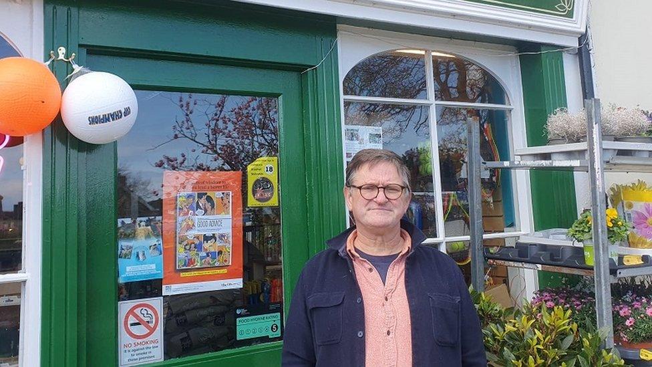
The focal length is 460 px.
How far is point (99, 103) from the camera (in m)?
1.901
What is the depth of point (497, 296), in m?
3.117
